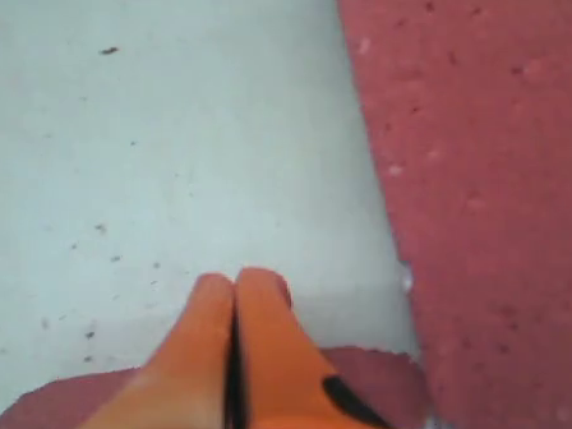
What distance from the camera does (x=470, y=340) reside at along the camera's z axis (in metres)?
0.117

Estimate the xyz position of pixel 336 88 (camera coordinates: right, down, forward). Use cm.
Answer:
(1.3, -3.1, 15.6)

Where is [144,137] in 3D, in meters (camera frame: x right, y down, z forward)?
(-0.039, -0.021, 0.170)

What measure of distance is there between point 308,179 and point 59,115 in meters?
0.073

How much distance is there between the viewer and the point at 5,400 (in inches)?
7.92

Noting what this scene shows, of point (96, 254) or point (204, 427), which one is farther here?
point (96, 254)

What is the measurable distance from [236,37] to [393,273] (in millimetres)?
72

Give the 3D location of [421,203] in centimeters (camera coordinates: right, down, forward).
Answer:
(2.4, -0.2, 11.3)

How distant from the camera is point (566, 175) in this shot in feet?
0.352

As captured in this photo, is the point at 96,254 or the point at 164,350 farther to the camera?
the point at 96,254

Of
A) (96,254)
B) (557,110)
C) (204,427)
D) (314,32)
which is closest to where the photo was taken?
(204,427)

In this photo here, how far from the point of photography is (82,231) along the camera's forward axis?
0.593 feet

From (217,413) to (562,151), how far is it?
7.0cm

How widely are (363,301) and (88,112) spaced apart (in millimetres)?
90

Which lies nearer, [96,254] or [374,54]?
[374,54]

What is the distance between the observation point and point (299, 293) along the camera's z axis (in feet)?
0.562

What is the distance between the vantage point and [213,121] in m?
0.165

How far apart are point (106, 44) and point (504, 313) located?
0.118m

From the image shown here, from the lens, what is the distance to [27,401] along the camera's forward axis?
18.4 centimetres

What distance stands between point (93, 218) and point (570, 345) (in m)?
0.123

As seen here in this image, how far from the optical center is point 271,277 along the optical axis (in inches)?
4.41

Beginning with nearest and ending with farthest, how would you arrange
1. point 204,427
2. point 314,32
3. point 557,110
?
point 204,427, point 557,110, point 314,32

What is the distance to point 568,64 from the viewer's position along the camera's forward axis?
10.3cm
